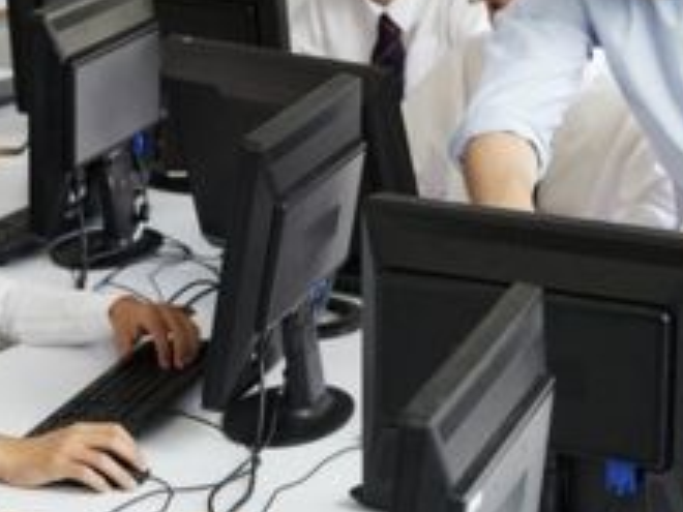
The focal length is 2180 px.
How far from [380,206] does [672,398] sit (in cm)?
38

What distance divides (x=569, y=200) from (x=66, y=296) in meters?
0.86

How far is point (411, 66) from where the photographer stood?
4472 mm

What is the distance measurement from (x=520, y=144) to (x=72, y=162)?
704mm

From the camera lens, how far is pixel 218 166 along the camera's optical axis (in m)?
3.37

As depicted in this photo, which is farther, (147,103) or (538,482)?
(147,103)

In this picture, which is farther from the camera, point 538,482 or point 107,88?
point 107,88

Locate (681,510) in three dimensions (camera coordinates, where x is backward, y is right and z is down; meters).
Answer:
(-2.28, 0.36, 0.27)

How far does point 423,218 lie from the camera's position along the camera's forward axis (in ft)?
7.69

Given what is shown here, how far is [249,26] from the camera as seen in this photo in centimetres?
390

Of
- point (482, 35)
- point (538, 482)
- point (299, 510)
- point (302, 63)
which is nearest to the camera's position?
point (538, 482)

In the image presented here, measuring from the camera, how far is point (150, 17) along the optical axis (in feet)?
11.9

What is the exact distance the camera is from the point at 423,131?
13.1 ft

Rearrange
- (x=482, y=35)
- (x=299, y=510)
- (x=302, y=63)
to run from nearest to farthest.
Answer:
(x=299, y=510) → (x=302, y=63) → (x=482, y=35)

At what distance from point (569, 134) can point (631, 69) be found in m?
0.43

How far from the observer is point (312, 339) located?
2.96 m

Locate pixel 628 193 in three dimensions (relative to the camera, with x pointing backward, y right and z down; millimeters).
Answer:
(-3560, 471, -102)

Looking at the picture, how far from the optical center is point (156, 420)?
300 centimetres

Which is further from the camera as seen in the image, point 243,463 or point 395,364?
point 243,463

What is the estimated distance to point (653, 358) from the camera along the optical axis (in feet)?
7.30

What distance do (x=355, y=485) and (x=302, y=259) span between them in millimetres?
293

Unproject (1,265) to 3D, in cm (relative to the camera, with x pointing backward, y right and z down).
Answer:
(-377, -57, 2)

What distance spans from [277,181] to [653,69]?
831mm
